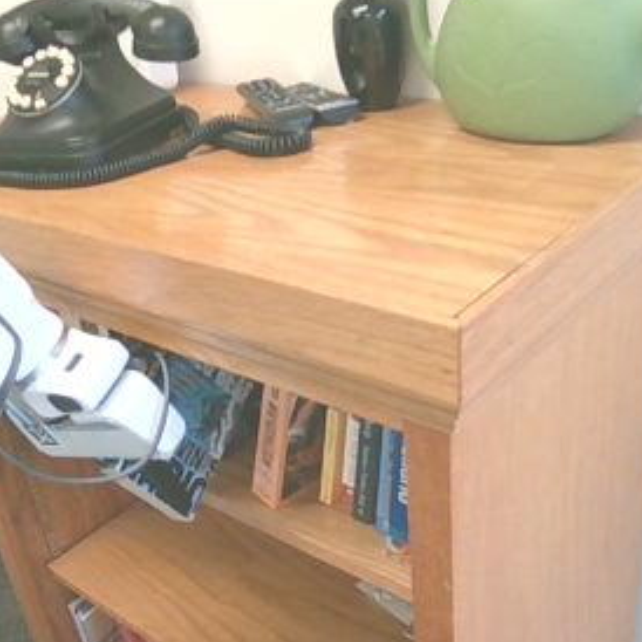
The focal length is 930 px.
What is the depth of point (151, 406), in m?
0.765
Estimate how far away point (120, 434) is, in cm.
78.6
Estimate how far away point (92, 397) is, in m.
0.740
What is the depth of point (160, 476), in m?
0.861
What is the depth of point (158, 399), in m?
0.770
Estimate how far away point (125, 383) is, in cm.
76.3
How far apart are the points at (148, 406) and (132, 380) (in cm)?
2.5
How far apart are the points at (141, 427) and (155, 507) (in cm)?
16.4
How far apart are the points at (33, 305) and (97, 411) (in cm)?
10.2
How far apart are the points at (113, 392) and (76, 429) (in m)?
0.090
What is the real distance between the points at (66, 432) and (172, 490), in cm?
11.4
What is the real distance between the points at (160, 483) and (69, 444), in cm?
9.3
